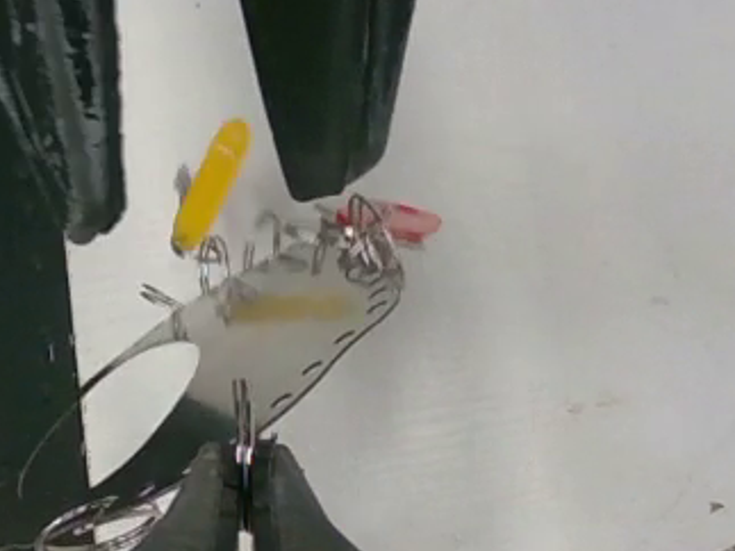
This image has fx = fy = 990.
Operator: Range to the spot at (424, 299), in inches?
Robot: approximately 15.3 in
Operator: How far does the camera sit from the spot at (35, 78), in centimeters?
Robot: approximately 11.5 cm
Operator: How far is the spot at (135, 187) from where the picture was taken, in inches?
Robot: approximately 15.8 in
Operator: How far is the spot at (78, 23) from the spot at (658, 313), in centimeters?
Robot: approximately 31.0 cm
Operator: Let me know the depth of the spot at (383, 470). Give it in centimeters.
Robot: approximately 37.3 cm
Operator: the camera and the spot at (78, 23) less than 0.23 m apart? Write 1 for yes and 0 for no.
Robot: 1
